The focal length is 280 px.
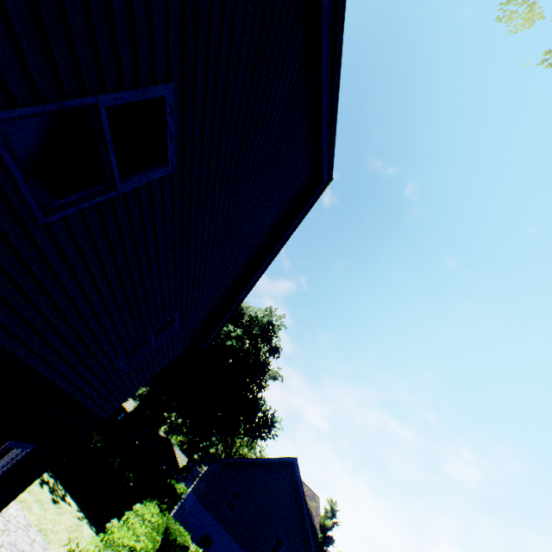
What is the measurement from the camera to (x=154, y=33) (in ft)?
7.72

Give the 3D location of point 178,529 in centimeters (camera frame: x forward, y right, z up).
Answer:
(1585, -557, -1454)

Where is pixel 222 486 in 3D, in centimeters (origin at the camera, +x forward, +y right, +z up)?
(2397, -468, -1831)

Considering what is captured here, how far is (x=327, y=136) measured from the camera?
5.84 meters

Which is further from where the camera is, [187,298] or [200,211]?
[187,298]

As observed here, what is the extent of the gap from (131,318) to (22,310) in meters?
2.09

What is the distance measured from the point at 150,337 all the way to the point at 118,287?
2.64 metres

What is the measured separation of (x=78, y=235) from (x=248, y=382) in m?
32.7

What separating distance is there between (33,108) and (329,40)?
3.54m

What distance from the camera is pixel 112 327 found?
4.85 metres

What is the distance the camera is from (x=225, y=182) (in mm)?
4688

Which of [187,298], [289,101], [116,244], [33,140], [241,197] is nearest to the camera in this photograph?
[116,244]

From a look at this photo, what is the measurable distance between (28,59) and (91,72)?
0.42 metres

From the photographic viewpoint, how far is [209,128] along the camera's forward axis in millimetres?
3568

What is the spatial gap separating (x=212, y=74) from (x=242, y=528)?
100.0 feet

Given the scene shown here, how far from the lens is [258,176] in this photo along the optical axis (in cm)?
546

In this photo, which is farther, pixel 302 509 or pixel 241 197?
pixel 302 509

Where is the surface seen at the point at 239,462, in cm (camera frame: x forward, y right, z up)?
(2528, -336, -1710)

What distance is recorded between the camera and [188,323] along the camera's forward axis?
7918 mm

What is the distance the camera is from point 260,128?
447 cm

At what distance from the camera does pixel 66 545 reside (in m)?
10.2

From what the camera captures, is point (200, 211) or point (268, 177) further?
point (268, 177)

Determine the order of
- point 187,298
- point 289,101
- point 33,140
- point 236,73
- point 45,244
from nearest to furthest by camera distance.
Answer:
point 45,244, point 236,73, point 289,101, point 187,298, point 33,140
